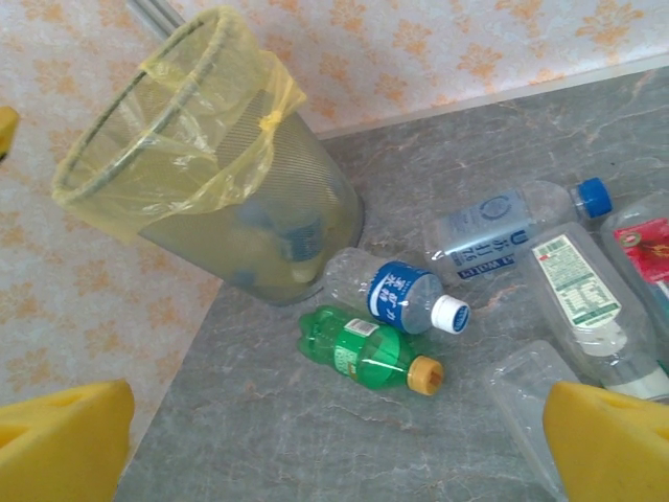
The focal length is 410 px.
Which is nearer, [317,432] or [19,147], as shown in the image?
[317,432]

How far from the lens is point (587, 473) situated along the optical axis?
0.079 m

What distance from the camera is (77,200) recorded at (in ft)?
1.188

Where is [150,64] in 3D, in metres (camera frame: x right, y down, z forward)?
(-0.239, -0.232, 0.513)

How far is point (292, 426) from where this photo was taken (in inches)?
17.43

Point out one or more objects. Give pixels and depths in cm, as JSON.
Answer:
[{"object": "green bottle", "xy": [366, 350], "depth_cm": 36.7}]

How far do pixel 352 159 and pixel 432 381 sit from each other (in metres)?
0.398

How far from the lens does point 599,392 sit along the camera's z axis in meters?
0.083

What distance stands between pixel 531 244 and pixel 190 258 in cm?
35.8

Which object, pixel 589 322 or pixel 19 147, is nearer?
pixel 589 322

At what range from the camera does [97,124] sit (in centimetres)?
50.7

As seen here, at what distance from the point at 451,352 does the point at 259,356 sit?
0.850 feet

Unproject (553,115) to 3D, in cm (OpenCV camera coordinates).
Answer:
(24.5, -15.0, 46.2)

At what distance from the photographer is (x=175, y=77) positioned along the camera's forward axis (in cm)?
52.1

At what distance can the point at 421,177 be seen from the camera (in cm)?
53.3

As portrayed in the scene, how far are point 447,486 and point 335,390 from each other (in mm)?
149

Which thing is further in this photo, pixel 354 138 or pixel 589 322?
pixel 354 138

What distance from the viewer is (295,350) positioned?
0.499 metres
